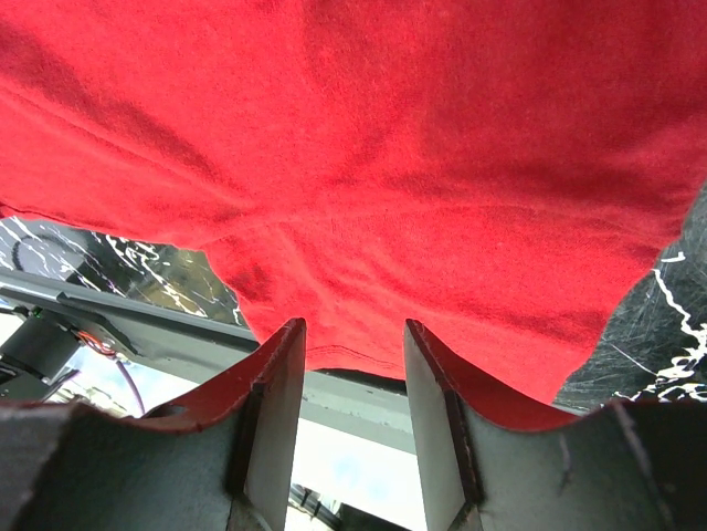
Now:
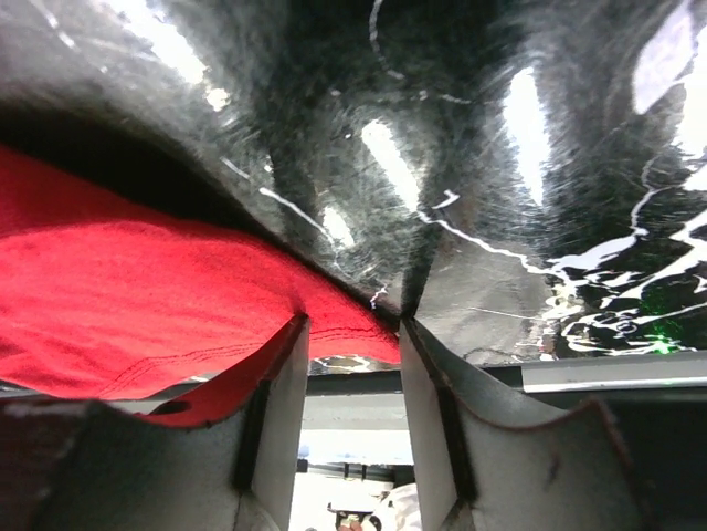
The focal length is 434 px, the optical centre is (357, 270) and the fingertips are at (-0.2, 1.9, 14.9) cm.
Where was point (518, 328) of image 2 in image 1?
[631, 376]
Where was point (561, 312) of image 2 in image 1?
[676, 373]
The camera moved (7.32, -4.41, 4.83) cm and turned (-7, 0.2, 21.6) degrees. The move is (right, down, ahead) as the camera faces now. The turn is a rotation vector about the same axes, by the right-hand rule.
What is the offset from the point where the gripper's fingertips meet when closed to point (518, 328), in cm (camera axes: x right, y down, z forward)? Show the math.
In image 1: (631, 376)
Lens distortion: small
Corrected for the turn = (631, 376) rotated by (7, -0.2, -21.6) degrees = (637, 216)
Shift in x = 637 - 518 = 119 px
Pixels from centre = 637 - 357 = 280 px
Depth = (focal length * move right - pixels from centre * move ahead) / shift = (434 * 7.32 - 280 * 4.83) / 119 = (3176.88 - 1352.4) / 119 = 1824.48 / 119 = 15.3 cm
Right of the camera = (x - centre x) * depth / focal length = (518 - 357) * 15.3 / 434 = 5.7 cm
Down from the camera = (y - centre y) * depth / focal length = (328 - 270) * 15.3 / 434 = 2.0 cm
Offset = (right, down, depth) - fingertips = (5.7, 2.0, 15.3) - (-0.2, 1.9, 14.9) = (5.9, 0.1, 0.4) cm
Between the fingers? no
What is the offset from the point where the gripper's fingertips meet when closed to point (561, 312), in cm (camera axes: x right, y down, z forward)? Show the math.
In image 1: (676, 373)
Lens distortion: small
Corrected for the turn = (676, 373) rotated by (7, -0.2, -21.6) degrees = (678, 197)
Shift in x = 678 - 561 = 117 px
Pixels from centre = 678 - 357 = 321 px
Depth = (focal length * move right - pixels from centre * move ahead) / shift = (434 * 7.32 - 321 * 4.83) / 117 = (3176.88 - 1550.43) / 117 = 1626.45 / 117 = 13.9 cm
Right of the camera = (x - centre x) * depth / focal length = (561 - 357) * 13.9 / 434 = 6.5 cm
Down from the camera = (y - centre y) * depth / focal length = (312 - 270) * 13.9 / 434 = 1.3 cm
Offset = (right, down, depth) - fingertips = (6.5, 1.3, 13.9) - (-0.2, 1.9, 14.9) = (6.7, -0.6, -1.0) cm
Between the fingers? no
